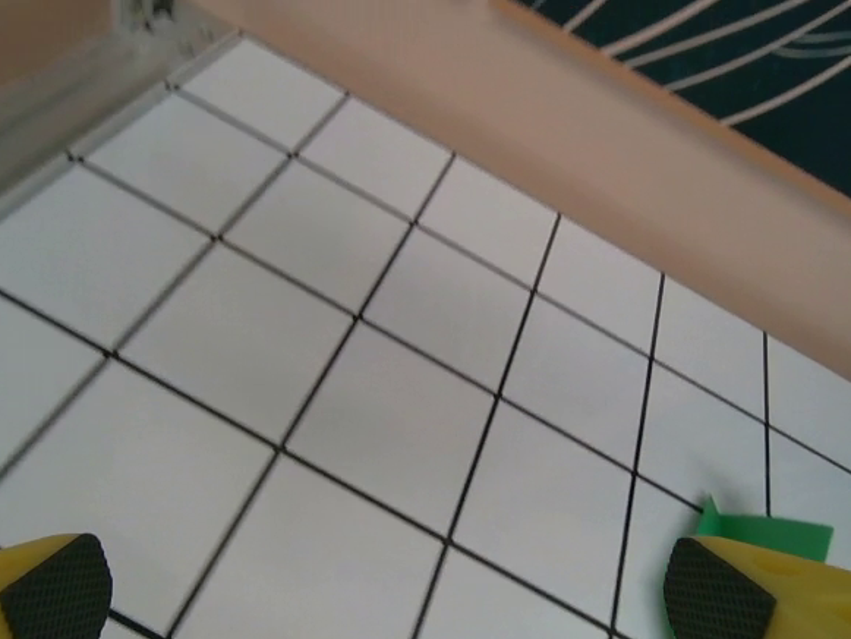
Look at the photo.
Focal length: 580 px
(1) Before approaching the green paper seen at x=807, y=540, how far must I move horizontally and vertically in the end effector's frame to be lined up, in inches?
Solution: Move the gripper 9 inches right and 6 inches down.
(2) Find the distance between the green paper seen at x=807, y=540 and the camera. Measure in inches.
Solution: Its depth is about 12 inches.
